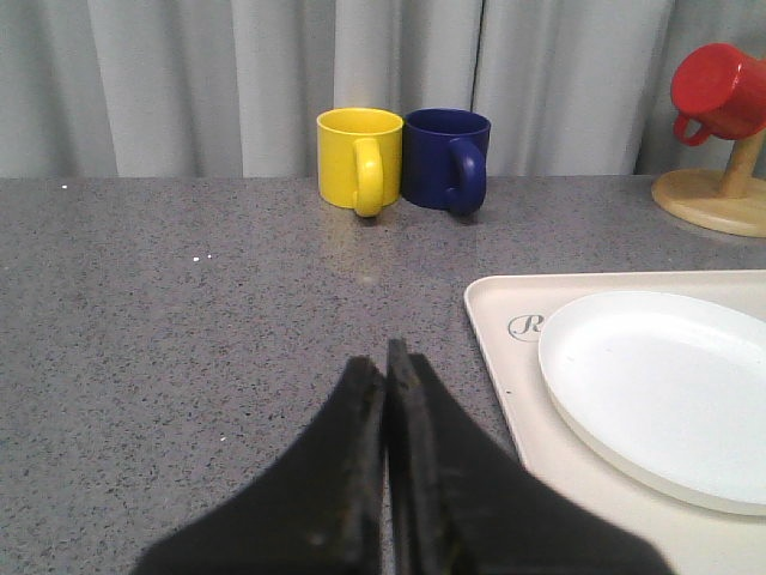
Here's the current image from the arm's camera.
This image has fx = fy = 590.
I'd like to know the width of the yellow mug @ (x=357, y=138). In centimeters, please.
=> 8.3
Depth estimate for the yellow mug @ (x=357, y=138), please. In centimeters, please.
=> 55.8
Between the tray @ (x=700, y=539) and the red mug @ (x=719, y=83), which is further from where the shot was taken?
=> red mug
